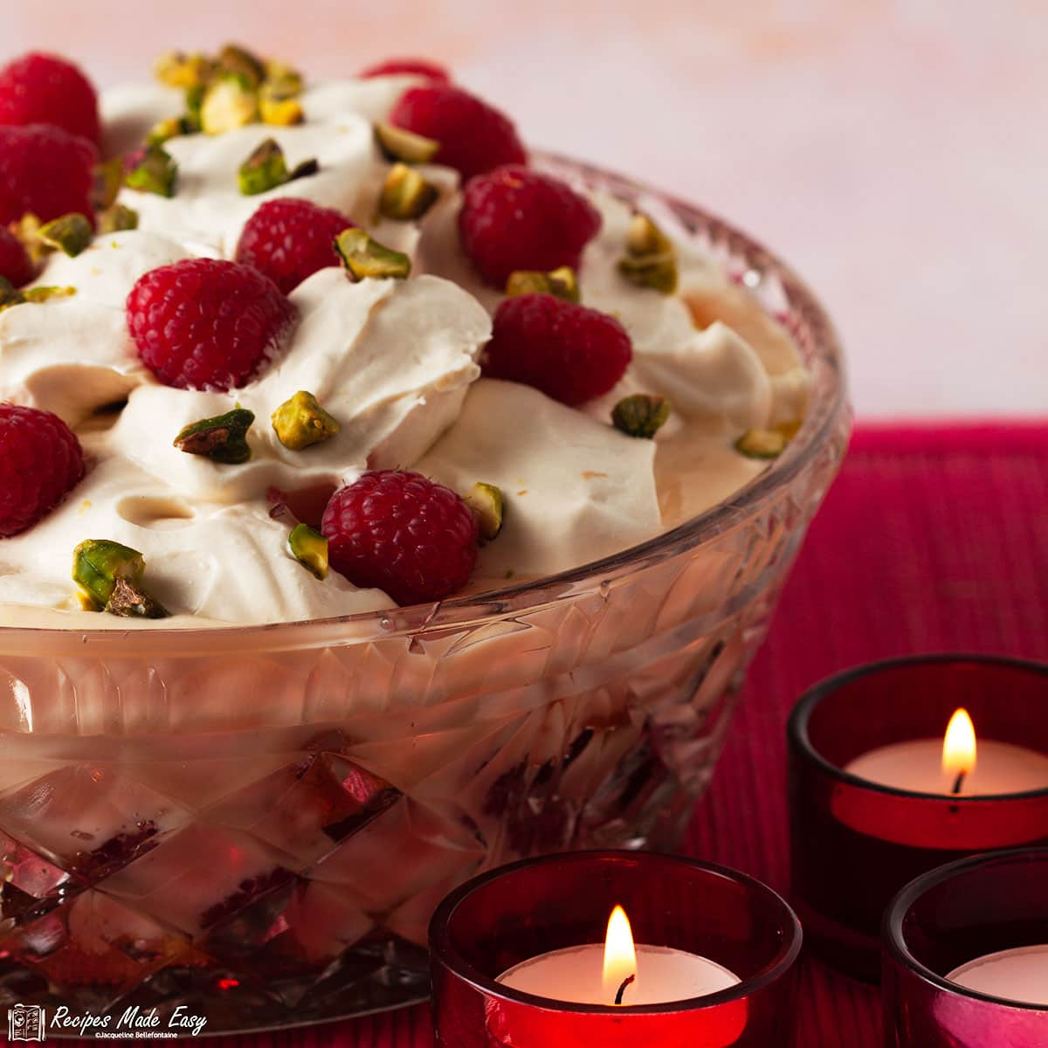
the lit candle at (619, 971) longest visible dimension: 3 centimeters
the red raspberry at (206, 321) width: 2 centimeters
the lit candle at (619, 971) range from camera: 38 centimeters
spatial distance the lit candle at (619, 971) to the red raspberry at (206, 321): 12 centimeters
